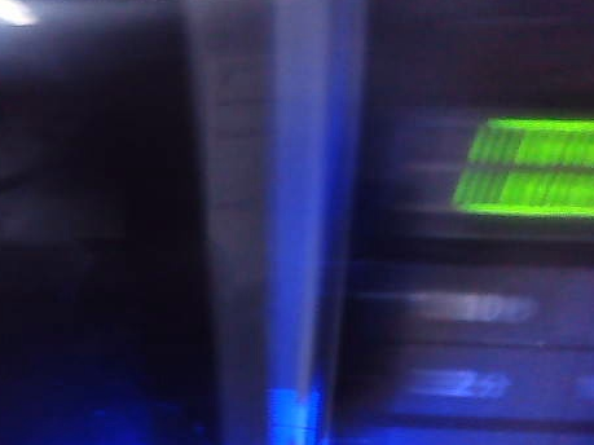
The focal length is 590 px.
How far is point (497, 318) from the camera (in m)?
0.092
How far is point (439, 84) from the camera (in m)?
0.080
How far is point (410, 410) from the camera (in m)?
0.098
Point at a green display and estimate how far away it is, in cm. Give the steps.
Position in the image: (539, 168)
Opposite edges: (536, 216), (538, 117)
Apparent span = √((538 − 536)² + (216 − 117)²) = 99 px
True span ≈ 1.4 cm
Distance = focal length × true span ÷ apparent span = 590 × 1.4 ÷ 99 = 8.3 cm
